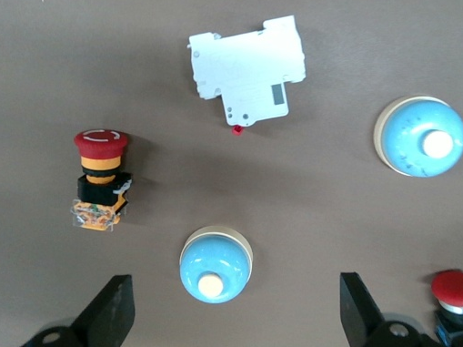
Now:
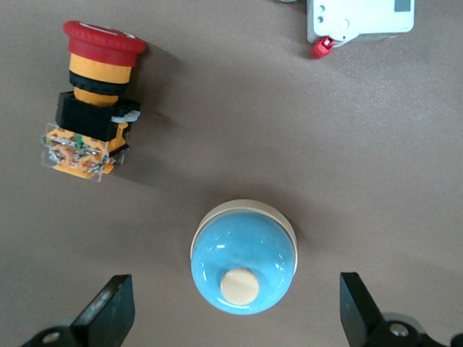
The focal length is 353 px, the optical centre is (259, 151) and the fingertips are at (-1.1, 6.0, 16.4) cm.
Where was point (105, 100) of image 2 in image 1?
[107, 180]
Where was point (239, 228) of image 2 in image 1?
[207, 247]
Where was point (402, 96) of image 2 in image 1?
[302, 143]
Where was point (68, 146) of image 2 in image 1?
[88, 212]
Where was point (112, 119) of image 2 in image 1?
[113, 192]
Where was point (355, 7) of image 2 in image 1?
[249, 106]
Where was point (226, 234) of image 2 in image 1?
[199, 252]
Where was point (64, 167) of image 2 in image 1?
[88, 225]
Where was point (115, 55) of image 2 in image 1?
[108, 153]
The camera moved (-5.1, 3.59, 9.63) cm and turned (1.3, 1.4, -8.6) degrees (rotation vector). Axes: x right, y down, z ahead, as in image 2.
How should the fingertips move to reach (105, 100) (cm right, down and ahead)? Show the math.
Match in image 1: (107, 180)
Lens distortion: small
Corrected for the turn = (107, 180) rotated by (-1.3, -1.4, 8.6) degrees = (93, 164)
Parallax in y = 164 - 100 = 64 px
Pixels from centre = 164 - 151 = 13 px
Depth = (focal length * move down - pixels from centre * move ahead) / parallax = (353 * 3.59 - 13 * 9.63) / 64 = (1267.27 - 125.19) / 64 = 1142.08 / 64 = 17.8 cm
Right of the camera = (x - centre x) * depth / focal length = (105 - 259) * 17.8 / 353 = -7.8 cm
Down from the camera = (y - centre y) * depth / focal length = (100 - 151) * 17.8 / 353 = -2.6 cm
Offset = (right, down, depth) - fingertips = (-7.8, -2.6, 17.8) - (-1.1, 6.0, 16.4) = (-6.7, -8.6, 1.4) cm
Between the fingers? no
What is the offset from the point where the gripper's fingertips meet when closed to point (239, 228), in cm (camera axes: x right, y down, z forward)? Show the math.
Match in image 1: (207, 247)
Lens distortion: small
Corrected for the turn = (207, 247) rotated by (-1.3, -1.4, 8.6) degrees = (183, 246)
Parallax in x = 183 - 239 = -56 px
Pixels from centre = 183 - 259 = -76 px
Depth = (focal length * move right - pixels from centre * move ahead) / parallax = (353 * (-5.1) - (-76) * 9.63) / (-56) = (-1800.3 - (-731.88)) / (-56) = -1068.42 / (-56) = 19.1 cm
Right of the camera = (x - centre x) * depth / focal length = (239 - 259) * 19.1 / 353 = -1.1 cm
Down from the camera = (y - centre y) * depth / focal length = (228 - 151) * 19.1 / 353 = 4.2 cm
Offset = (right, down, depth) - fingertips = (-1.1, 4.2, 19.1) - (-1.1, 6.0, 16.4) = (0.0, -1.8, 2.7) cm
Between the fingers? no
